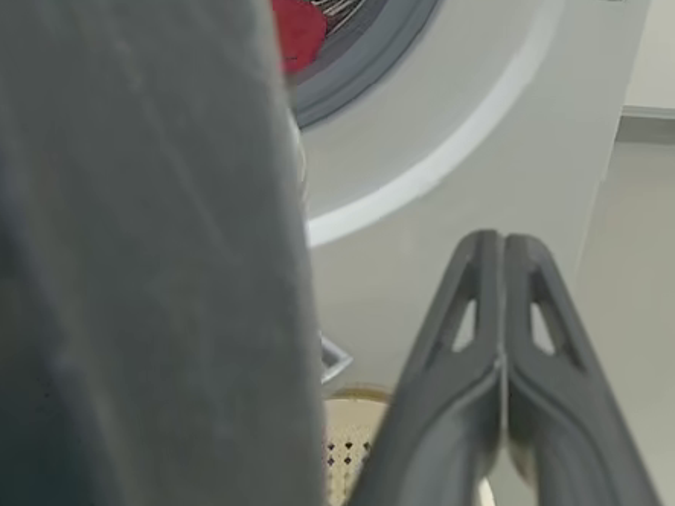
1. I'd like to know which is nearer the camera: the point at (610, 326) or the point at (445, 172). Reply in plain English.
From the camera's viewpoint, the closer of the point at (610, 326) and the point at (445, 172) is the point at (445, 172).
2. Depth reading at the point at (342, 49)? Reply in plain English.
From where the picture was taken, the point at (342, 49) is about 43.8cm away.
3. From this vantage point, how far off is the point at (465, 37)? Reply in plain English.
The picture puts the point at (465, 37) at a depth of 42.9cm.
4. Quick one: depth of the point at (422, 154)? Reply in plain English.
As far as I can tell, the point at (422, 154) is 47.1cm from the camera.
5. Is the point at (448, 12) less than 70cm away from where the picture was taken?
yes
